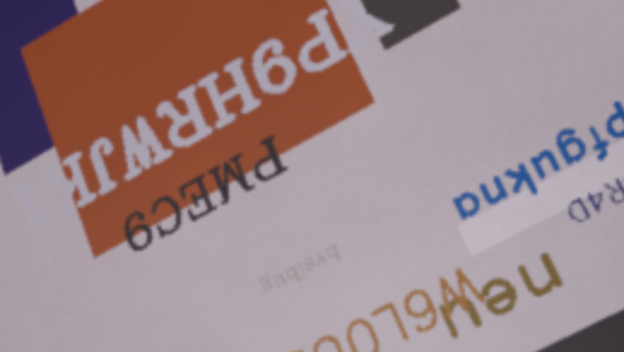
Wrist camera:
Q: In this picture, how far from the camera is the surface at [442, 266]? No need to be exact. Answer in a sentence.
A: In camera coordinates, the surface at [442, 266] has a depth of 13 cm.
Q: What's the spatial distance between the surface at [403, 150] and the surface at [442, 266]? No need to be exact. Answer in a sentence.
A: From the surface at [403, 150] to the surface at [442, 266] it is 2 cm.
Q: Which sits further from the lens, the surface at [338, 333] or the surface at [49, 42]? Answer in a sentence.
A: Measured from the camera, the farther of the surface at [49, 42] and the surface at [338, 333] is the surface at [49, 42].
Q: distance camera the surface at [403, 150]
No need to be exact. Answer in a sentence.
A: The camera is separated from the surface at [403, 150] by 14 cm.
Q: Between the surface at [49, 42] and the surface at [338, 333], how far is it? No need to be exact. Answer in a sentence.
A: distance from the surface at [338, 333] to the surface at [49, 42] is roughly 8 cm
